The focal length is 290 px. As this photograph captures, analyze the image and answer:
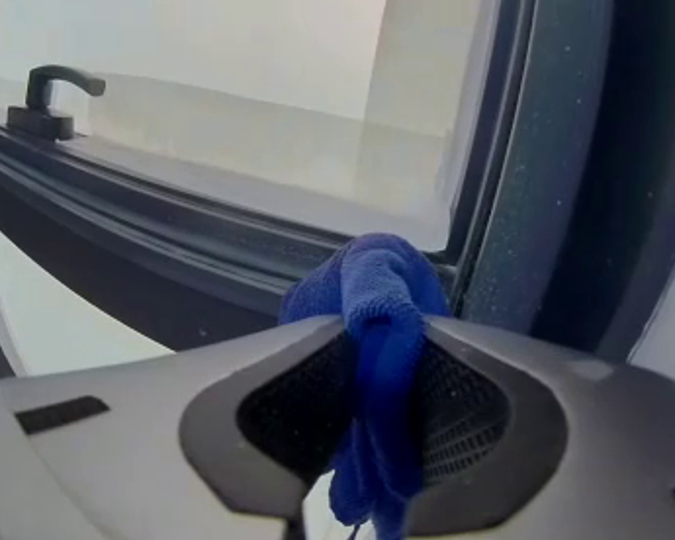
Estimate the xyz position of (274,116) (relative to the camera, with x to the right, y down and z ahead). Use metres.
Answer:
(-0.044, -0.097, 0.174)

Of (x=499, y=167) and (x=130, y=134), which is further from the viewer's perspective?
(x=130, y=134)

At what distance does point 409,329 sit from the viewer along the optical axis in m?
0.094

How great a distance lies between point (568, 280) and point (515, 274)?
0.065 feet

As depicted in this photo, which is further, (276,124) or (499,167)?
(276,124)

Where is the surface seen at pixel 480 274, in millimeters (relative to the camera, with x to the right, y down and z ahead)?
(58, 4, 115)

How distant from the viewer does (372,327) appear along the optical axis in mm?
97

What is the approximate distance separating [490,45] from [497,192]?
0.070m

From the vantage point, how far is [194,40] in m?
0.162

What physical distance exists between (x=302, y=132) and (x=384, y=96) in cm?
5.8

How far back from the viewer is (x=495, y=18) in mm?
84

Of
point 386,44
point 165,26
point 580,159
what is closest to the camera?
point 580,159

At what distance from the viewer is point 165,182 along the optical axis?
160 millimetres

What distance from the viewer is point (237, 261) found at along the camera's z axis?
14.7 centimetres

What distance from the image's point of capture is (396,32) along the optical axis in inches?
5.12

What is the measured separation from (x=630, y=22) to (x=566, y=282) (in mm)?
96

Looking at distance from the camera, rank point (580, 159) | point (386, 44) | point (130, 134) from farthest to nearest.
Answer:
point (130, 134), point (386, 44), point (580, 159)

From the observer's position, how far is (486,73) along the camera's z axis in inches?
3.81

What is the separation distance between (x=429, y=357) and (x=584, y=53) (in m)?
0.113

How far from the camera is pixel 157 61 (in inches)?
6.91

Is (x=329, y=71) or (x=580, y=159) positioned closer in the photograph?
(x=580, y=159)

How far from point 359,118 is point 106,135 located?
232 mm

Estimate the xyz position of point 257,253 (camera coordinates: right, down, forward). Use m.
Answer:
(-0.039, -0.007, 0.147)
